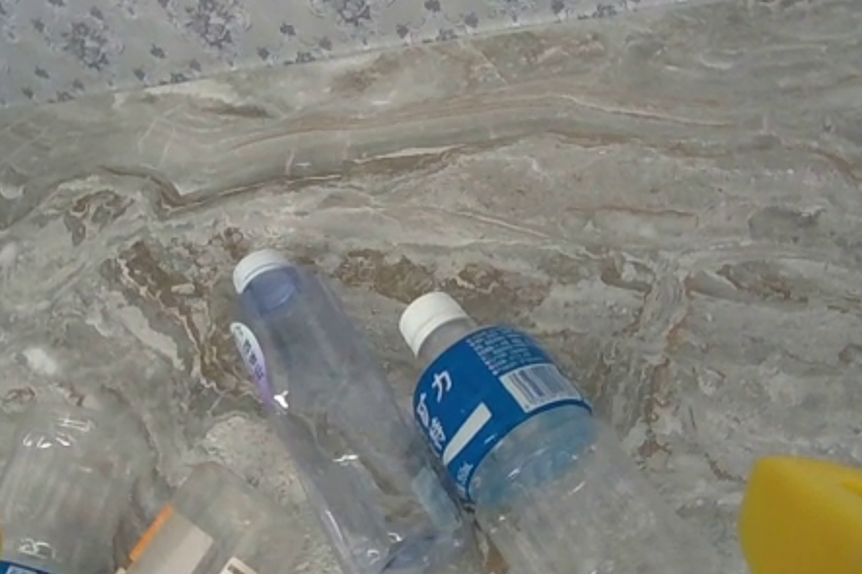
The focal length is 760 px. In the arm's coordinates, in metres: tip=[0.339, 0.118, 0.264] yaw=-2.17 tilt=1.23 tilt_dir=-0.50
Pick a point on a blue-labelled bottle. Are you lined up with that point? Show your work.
Blue-labelled bottle: pixel (514, 427)
Where the gripper would land if it went straight down: below the picture
Error right in the picture ≈ 0.005 m
Error up in the picture ≈ 0.101 m
Picture right, in the arm's axes = (cos(yaw), sin(yaw)) = (cos(-2.17), sin(-2.17)) = (-0.564, -0.826)
Picture up, in the arm's axes = (-sin(yaw), cos(yaw)) = (0.826, -0.564)
Move = error right · picture right + error up · picture up = 0.005 · (-0.564, -0.826) + 0.101 · (0.826, -0.564) = (0.081, -0.061) m
Target = tip + move = (0.339, 0.118) + (0.081, -0.061) = (0.420, 0.057) m
Distance to move = √(0.081² + (-0.061)²) = 0.101 m
Lined up (within 0.02 m)? 0.101 ≥ 0.02, so no
